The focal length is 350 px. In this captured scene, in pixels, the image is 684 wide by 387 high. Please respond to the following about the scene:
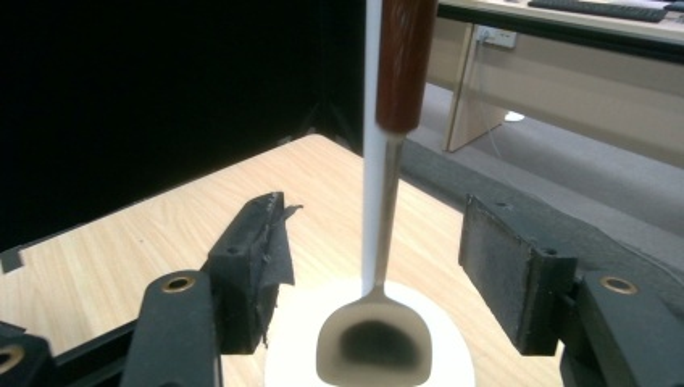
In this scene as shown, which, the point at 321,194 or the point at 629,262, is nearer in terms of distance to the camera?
the point at 321,194

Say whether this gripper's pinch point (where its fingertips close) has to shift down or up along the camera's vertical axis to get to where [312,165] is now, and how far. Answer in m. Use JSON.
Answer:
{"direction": "up", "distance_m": 0.063}

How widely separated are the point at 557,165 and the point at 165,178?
1925 millimetres

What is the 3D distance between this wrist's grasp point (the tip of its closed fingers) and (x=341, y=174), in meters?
0.517

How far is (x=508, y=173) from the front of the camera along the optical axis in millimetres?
1852

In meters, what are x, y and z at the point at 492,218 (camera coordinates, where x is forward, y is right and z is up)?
(0.088, 0.038, -0.006)

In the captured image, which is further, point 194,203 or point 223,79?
point 223,79

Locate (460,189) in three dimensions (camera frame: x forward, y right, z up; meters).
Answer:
(1.743, 0.598, 0.025)

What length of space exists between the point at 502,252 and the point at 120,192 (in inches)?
48.38

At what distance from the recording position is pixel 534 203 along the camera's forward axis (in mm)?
1659

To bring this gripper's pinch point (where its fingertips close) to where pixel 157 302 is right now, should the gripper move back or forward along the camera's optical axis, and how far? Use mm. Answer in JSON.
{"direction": "back", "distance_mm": 51}

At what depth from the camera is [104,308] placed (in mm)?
413

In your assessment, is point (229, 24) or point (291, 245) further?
point (229, 24)

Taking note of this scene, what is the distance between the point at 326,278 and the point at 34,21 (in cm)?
87.6

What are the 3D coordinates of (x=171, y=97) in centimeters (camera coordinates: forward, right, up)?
(106.4, -51.5, 29.6)

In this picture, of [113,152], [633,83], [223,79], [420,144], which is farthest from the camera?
[420,144]

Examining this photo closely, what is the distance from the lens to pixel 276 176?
625 mm

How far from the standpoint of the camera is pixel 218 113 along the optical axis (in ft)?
3.949

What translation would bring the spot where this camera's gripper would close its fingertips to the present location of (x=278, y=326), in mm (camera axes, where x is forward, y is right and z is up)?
(281, -79, -141)

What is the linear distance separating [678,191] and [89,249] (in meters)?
2.388

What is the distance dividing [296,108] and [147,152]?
603 millimetres

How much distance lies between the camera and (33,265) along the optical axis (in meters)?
0.466

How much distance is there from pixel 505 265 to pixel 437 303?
36.4cm

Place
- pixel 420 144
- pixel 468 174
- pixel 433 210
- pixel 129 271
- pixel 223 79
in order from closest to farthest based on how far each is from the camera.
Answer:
pixel 129 271
pixel 433 210
pixel 223 79
pixel 468 174
pixel 420 144

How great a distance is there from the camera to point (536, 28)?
0.973 m

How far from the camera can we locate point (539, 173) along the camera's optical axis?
1.852 meters

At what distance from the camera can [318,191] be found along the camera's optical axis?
1.939 ft
